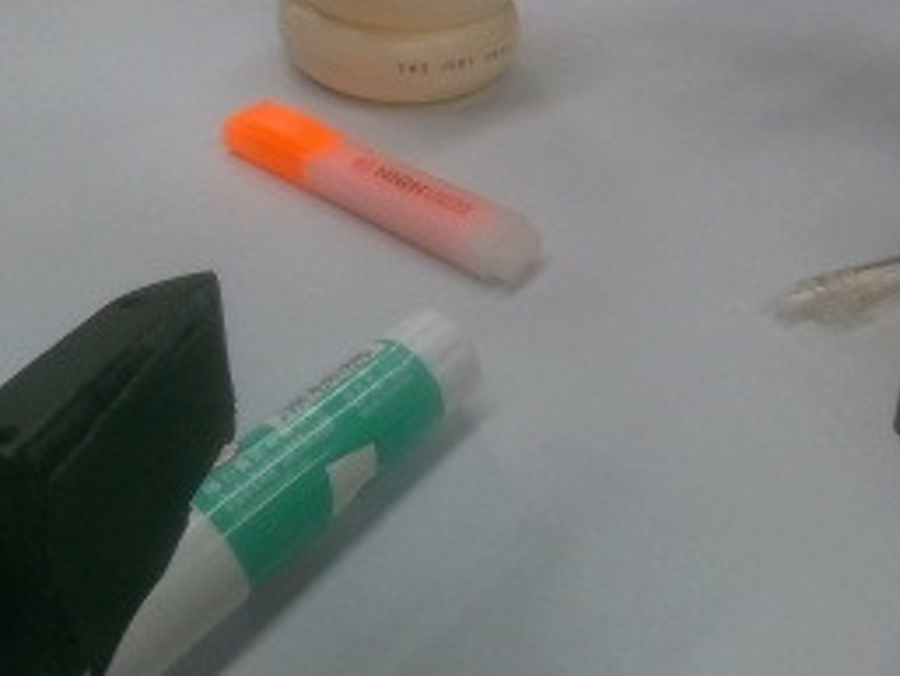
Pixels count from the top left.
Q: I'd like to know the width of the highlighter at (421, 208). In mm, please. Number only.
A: 21
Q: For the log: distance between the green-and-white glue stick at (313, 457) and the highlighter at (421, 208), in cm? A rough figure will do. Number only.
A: 10
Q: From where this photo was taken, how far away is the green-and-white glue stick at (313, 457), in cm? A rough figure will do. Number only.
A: 15
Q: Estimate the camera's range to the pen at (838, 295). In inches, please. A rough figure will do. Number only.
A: 9
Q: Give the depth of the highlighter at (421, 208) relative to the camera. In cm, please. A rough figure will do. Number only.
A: 24
